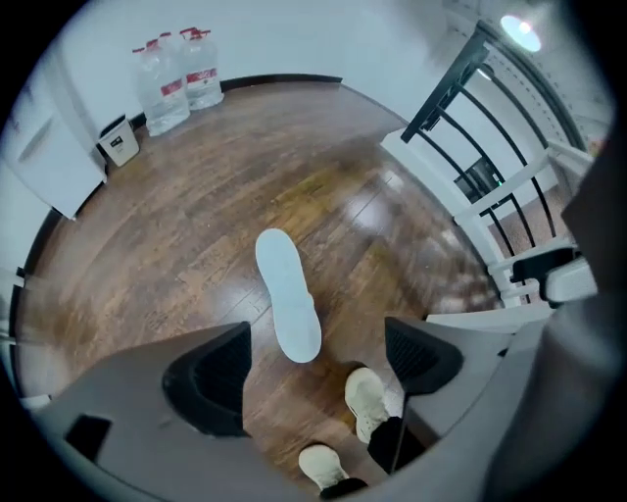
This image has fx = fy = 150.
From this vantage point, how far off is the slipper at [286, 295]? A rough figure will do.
390 millimeters

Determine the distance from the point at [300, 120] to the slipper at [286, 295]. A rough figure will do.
966 millimeters

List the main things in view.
Water bottles, small bin, white sole-shaped object, shoes, railing, gripper jaws

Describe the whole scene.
A wide-angle view looks down on a brown wood floor, with a flat, white, sole-shaped object lying between two dark gripper jaws. Someone's light-coloured shoes are at the bottom, and large clear bottles with red caps stand by the wall near a small bin. A dark metal railing with white parts is on the right, with a bright lamp above it.

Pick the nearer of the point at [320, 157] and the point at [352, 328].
the point at [352, 328]

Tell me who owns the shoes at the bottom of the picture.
I can't tell from the photo who owns the shoes.

